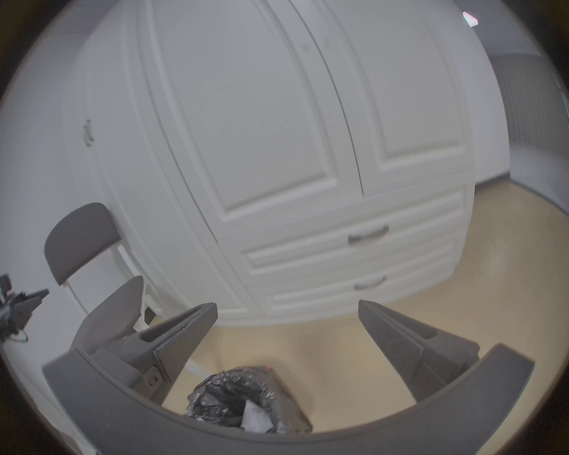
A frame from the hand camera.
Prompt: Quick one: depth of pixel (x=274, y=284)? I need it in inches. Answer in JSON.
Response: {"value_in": 18}

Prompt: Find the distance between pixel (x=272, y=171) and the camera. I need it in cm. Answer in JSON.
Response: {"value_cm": 32}

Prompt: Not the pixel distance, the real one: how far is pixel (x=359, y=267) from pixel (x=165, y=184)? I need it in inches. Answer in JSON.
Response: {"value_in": 23}

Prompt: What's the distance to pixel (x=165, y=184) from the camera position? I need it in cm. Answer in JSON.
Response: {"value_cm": 34}

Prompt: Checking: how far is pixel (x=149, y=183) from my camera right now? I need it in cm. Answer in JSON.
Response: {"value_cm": 34}

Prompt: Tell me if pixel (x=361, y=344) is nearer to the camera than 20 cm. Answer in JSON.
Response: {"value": false}

